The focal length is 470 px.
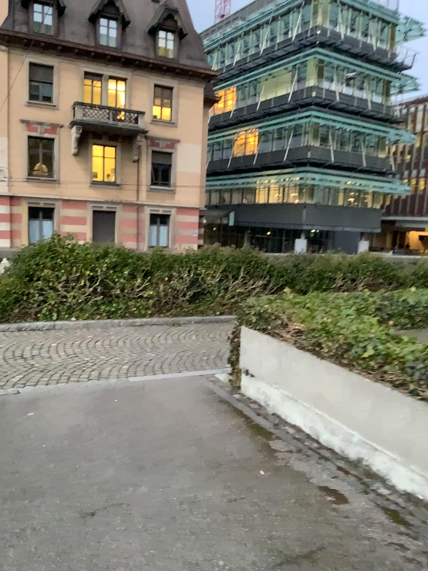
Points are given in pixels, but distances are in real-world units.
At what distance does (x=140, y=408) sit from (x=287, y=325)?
4.88 feet

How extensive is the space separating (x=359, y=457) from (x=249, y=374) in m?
1.46

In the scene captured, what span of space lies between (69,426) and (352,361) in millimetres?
2233

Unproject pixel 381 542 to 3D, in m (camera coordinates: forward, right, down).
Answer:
(2.44, 0.87, 1.35)

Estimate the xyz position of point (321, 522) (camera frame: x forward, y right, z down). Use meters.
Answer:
(2.58, 0.59, 1.32)

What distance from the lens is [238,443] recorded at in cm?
356

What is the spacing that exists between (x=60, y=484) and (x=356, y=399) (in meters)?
1.98

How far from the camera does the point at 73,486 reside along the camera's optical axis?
2859 mm

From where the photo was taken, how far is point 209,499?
9.06 ft

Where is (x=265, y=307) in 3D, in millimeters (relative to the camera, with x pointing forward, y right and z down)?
(4414, 486, 266)

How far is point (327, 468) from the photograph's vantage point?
10.6 ft

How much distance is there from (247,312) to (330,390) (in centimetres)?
128

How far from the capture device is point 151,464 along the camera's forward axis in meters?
3.18

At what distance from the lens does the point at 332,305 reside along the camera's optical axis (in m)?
4.25

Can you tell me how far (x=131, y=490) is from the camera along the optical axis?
2832 mm

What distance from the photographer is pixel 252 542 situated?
2.39m

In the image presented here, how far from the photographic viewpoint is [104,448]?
3379 mm
